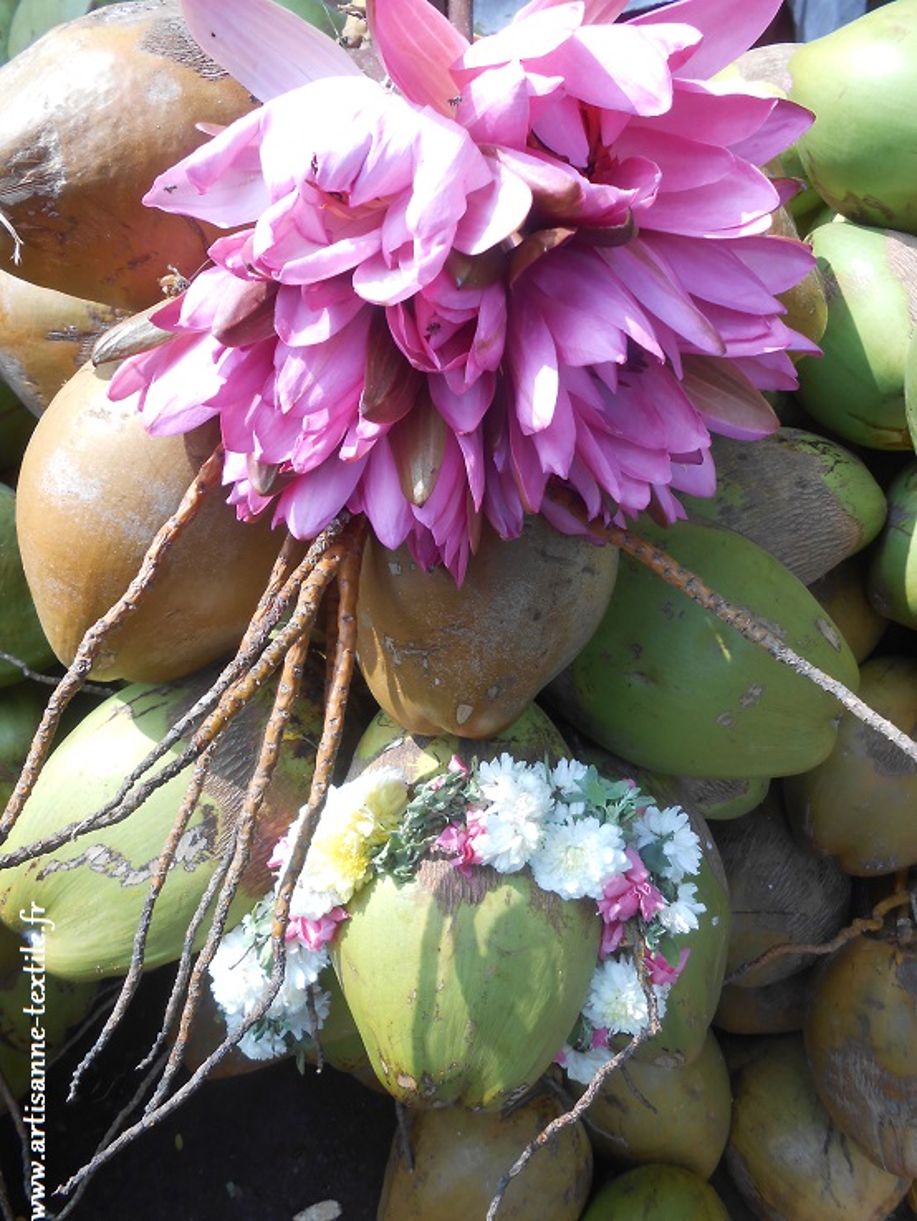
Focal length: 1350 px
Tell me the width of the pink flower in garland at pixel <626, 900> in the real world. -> 1.5 inches.
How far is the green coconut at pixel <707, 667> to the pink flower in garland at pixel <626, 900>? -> 6.5 inches.
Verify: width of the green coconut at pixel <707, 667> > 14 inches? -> No.
